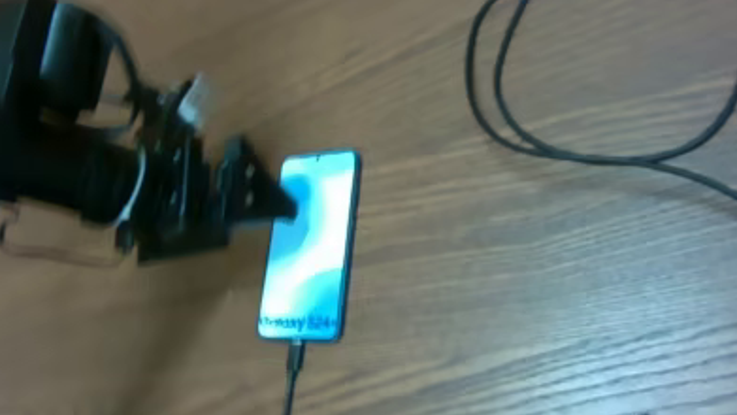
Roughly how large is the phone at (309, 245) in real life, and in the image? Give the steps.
True span: about 15.5 cm
Endpoints: (299, 338), (319, 154)
Span in pixels = sqrt((319 - 299)^2 + (338 - 154)^2) = 185 px
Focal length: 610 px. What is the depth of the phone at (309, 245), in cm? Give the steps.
Depth = focal length * true span / span in pixels = 610 * 15.5 / 185 = 51.1 cm
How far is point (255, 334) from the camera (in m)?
0.505
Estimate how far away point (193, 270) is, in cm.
55.6
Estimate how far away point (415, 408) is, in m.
0.425
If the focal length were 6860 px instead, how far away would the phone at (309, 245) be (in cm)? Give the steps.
Depth = focal length * true span / span in pixels = 6860 * 15.5 / 185 = 574.8 cm
